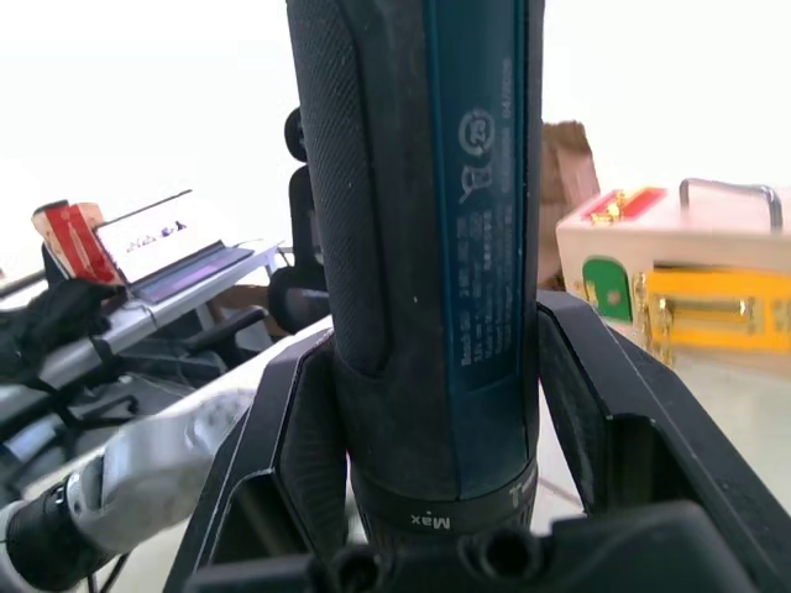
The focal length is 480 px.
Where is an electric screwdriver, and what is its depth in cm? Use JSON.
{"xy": [422, 89], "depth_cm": 5.8}
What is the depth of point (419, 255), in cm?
6.5
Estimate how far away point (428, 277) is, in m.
0.066
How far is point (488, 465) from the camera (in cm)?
8.1
